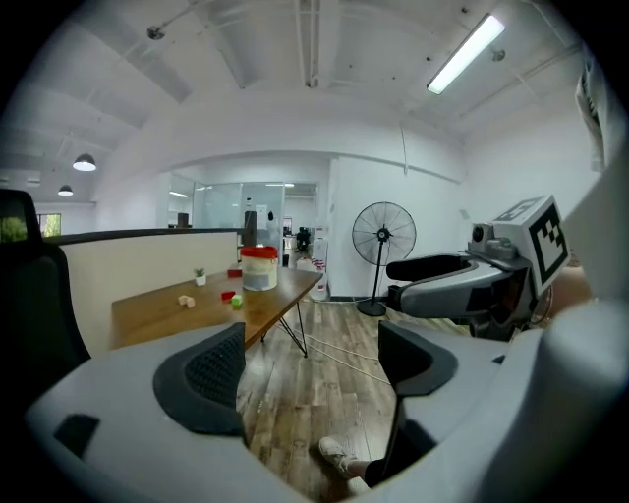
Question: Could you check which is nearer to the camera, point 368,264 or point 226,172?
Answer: That's point 368,264.

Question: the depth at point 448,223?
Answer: About 1.99 metres.

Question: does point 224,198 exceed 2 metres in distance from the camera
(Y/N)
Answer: Y

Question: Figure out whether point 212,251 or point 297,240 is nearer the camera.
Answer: Point 212,251 is the nearer one.

